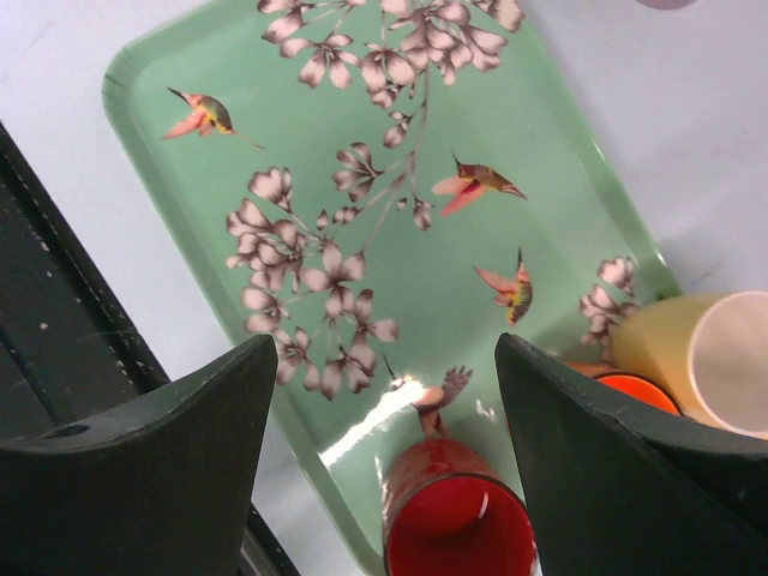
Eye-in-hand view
To bring the tray at pixel (318, 239) to the yellow mug at pixel (681, 330), should the robot move it toward the left or the right side of the image?
=> right
Should the red mug at pixel (454, 522) go down or up in the frame in order to reach the tray at pixel (318, 239)?
=> up
Across the image, toward the red mug at pixel (454, 522), which way does the yellow mug at pixel (681, 330) need to go? Left or right?
=> left
With respect to the yellow mug at pixel (681, 330), does the red mug at pixel (454, 522) appear down or up in the frame?
=> down
